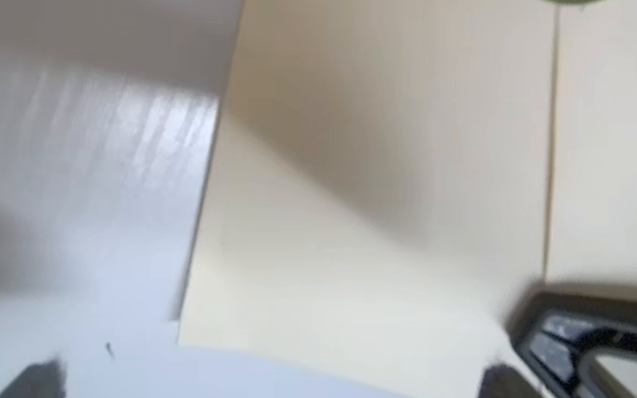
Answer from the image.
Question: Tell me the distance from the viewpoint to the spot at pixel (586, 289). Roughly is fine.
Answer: It's about 0.14 m away.

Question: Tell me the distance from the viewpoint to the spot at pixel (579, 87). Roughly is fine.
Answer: It's about 0.12 m away.

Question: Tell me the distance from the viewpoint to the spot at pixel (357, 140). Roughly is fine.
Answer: It's about 0.12 m away.

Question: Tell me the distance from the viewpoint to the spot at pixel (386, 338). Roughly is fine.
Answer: It's about 0.17 m away.

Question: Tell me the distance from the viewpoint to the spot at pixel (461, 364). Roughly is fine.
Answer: It's about 0.18 m away.

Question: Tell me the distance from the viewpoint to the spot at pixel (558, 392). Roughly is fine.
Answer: It's about 0.15 m away.

